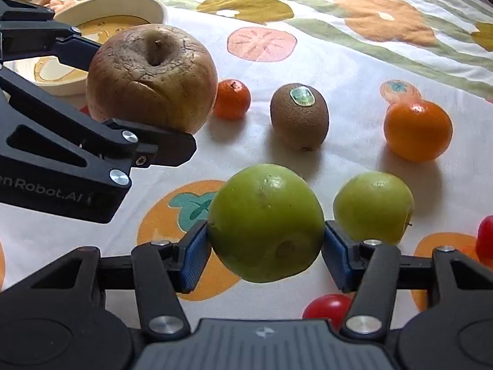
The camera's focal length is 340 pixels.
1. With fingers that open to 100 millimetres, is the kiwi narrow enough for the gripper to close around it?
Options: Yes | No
Yes
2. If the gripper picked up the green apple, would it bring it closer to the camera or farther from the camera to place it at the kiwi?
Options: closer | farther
farther
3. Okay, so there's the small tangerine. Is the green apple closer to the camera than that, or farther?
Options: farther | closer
closer
